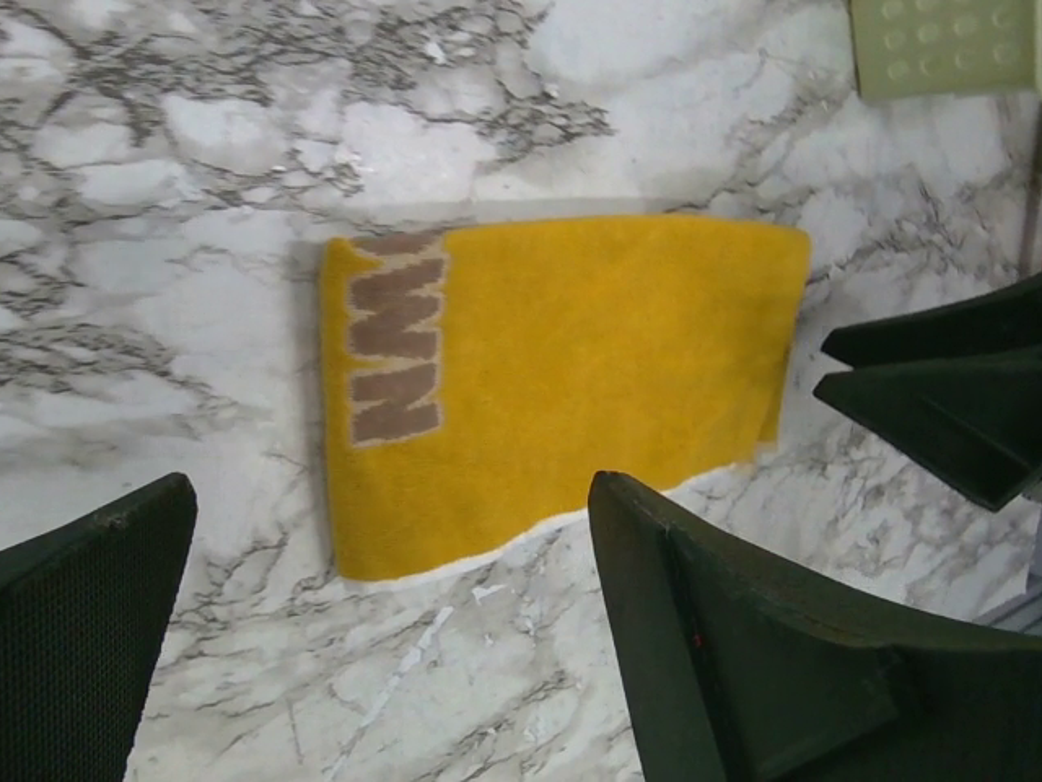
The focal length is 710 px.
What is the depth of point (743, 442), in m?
0.36
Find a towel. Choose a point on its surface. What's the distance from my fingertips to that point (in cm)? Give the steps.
Where the fingertips would meet: pixel (390, 488), depth ~ 14.9 cm
Towel: pixel (559, 349), depth ~ 28.7 cm
Forward = object depth - fingertip depth = 28.7 - 14.9 = 13.8 cm
Right of the fingertips ~ 6.2 cm
Down from the fingertips ~ -3.9 cm
Distance = sqrt(forward**2 + right**2 + down**2) = sqrt(13.8**2 + 6.2**2 + (-3.9)**2) = 15.6 cm
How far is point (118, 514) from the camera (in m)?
0.12
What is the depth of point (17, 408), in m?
0.21
